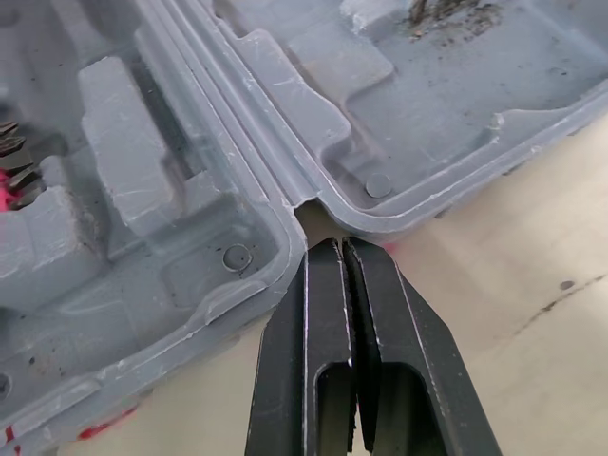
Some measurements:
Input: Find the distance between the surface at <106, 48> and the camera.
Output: 140 mm
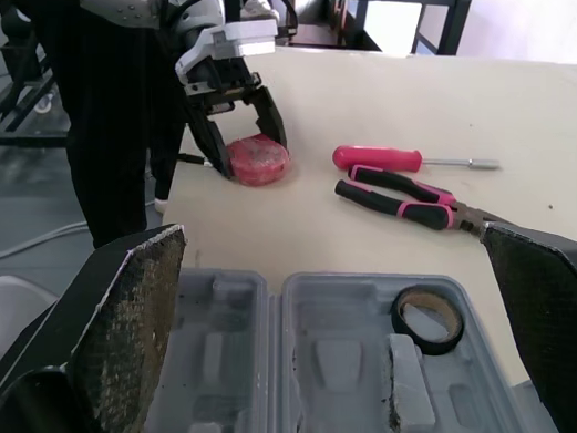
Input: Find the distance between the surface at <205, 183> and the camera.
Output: 383 mm
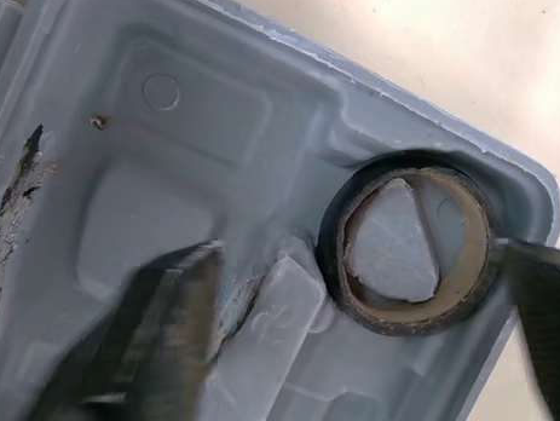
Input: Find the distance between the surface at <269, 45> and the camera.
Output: 95 mm
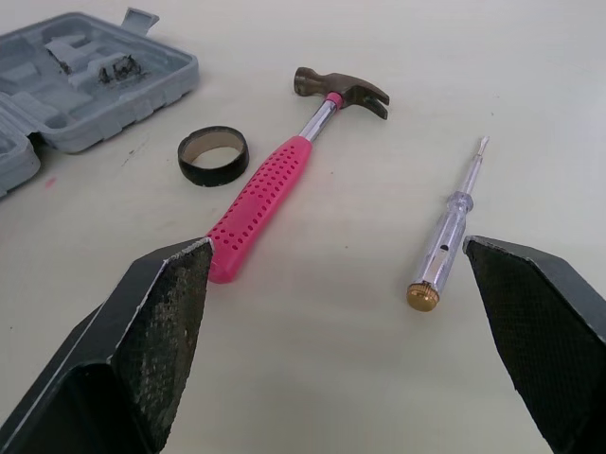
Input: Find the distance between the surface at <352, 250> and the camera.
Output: 175 mm
